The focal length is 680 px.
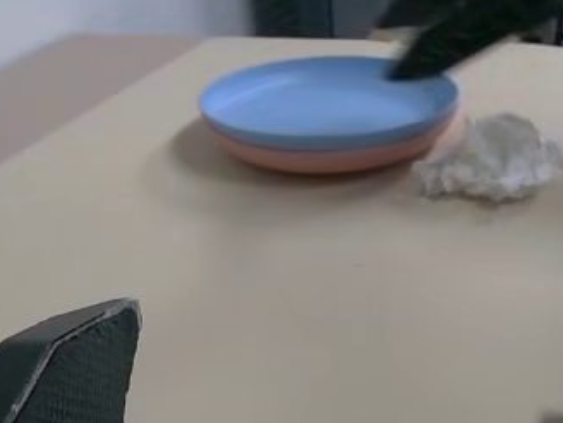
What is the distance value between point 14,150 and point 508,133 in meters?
0.383

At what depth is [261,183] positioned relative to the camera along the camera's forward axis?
456mm

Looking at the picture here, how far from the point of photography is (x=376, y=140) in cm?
43.0

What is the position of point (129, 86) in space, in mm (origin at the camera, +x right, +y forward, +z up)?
(-147, 674, 120)

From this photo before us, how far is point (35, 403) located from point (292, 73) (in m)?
0.551

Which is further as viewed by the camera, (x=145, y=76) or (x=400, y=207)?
(x=145, y=76)

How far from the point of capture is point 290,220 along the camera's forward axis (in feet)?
1.335

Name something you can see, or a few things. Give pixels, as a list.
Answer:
- pink plate (321, 157)

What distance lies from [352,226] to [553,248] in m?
0.111

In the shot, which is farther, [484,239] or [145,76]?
[145,76]

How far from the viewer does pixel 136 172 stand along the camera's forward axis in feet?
1.614

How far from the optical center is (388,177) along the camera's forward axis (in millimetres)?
446

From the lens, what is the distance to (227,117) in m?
0.536

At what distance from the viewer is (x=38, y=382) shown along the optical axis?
70 millimetres

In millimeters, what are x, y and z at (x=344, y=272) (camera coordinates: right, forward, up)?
(32, 353, -32)

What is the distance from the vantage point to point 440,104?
509 mm

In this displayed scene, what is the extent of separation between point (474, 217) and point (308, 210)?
99 mm
